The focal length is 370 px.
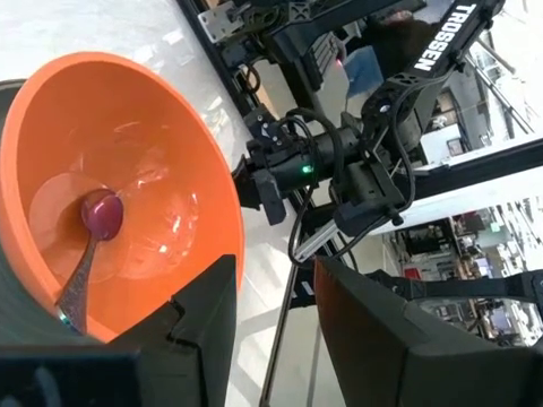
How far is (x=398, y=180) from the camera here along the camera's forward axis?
47.0cm

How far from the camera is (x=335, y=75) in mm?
1065

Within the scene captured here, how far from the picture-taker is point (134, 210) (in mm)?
335

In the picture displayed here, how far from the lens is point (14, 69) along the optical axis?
0.297m

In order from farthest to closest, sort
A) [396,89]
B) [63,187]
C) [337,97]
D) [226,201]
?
[337,97] → [396,89] → [226,201] → [63,187]

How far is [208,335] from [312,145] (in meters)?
0.383

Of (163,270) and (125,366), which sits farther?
(163,270)

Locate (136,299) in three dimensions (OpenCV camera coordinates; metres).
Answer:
(-0.113, 0.080, 0.297)

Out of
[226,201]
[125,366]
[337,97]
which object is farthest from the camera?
[337,97]

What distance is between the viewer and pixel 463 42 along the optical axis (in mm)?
437

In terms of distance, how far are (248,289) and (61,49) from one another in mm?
375

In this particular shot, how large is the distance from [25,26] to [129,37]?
0.144 meters

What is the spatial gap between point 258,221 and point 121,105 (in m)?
0.356

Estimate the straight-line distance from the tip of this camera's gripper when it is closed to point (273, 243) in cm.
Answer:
53.2

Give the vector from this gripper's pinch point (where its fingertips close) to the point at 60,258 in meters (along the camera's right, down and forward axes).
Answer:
(-0.166, 0.022, 0.162)

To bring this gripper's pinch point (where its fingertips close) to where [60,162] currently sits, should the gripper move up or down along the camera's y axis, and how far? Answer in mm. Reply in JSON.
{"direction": "up", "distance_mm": 52}

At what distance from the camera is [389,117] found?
0.416 metres

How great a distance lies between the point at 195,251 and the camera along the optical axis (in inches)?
13.51

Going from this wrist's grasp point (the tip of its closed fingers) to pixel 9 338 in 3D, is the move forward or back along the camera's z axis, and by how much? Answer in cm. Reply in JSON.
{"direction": "forward", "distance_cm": 12.4}

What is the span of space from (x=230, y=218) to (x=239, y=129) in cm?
33.4

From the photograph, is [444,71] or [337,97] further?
[337,97]

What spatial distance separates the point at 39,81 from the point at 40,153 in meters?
0.062

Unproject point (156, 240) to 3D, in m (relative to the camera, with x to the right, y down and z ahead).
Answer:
(-0.109, 0.035, 0.341)

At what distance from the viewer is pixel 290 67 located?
871mm

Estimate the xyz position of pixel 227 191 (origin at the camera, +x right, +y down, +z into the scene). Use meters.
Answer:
(-0.042, -0.011, 0.346)

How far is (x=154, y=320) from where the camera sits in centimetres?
6.5
